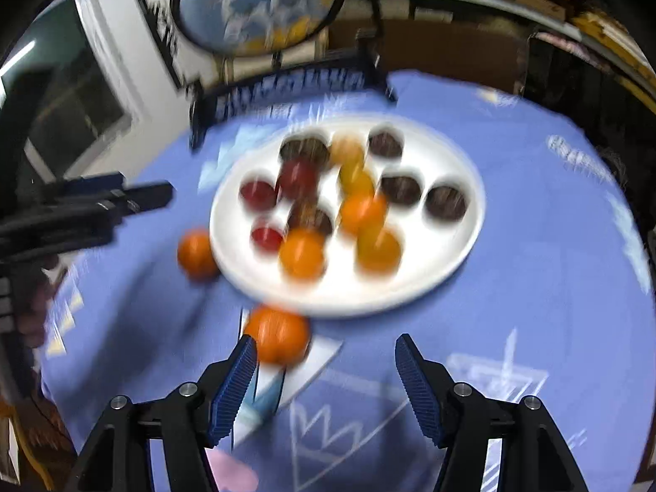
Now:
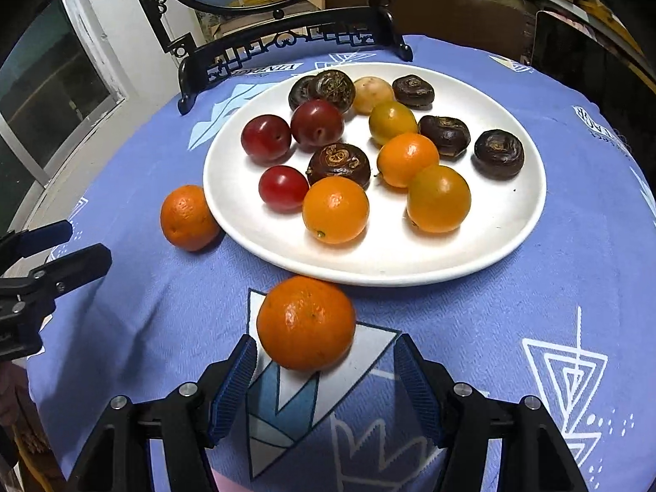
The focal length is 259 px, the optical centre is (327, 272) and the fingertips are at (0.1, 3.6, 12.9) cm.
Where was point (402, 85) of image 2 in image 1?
[374, 141]
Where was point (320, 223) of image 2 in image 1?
[287, 265]
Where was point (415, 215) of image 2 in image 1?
[360, 259]
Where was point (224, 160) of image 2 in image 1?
[225, 208]
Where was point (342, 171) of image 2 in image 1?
[311, 221]
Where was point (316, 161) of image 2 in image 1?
[294, 212]
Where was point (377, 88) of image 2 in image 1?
[348, 149]
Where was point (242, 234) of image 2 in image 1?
[236, 267]
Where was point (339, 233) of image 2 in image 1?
[300, 272]
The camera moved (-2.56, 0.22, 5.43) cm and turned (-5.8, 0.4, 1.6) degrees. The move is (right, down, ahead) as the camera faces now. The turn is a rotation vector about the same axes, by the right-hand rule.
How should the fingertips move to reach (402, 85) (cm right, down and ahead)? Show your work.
Match in image 1: (374, 141)
Lens distortion: too large to triangulate
Estimated depth ≈ 19.0 cm
Right of the camera ≈ 7.1 cm
Down from the camera ≈ -17.8 cm
From the fingertips = (right, down, depth) - fingertips = (7.1, -17.8, 19.0) - (0.1, 3.6, 12.9) = (7.0, -21.4, 6.1) cm
Between the fingers? no
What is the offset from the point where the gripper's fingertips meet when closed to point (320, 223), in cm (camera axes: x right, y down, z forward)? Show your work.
Match in image 1: (287, 265)
Lens distortion: small
Without the rotation = (287, 265) rotated by (5.8, -0.4, -1.6) degrees = (284, 240)
Disparity in x = 284 - 320 = -36 px
Pixels from centre = 284 - 327 = -43 px
Depth = (focal length × move right - pixels from centre × move ahead) / disparity = (259 × (-2.56) - (-43) × 5.43) / (-36) = (-663.04 - (-233.49)) / (-36) = -429.55 / (-36) = 11.9 cm
Right of the camera = (x - centre x) × depth / focal length = (320 - 327) × 11.9 / 259 = -0.3 cm
Down from the camera = (y - centre y) × depth / focal length = (223 - 272) × 11.9 / 259 = -2.3 cm
From the fingertips = (right, down, depth) - fingertips = (-0.3, -2.3, 11.9) - (0.1, 3.6, 12.9) = (-0.4, -5.9, -1.0) cm
Between the fingers? no
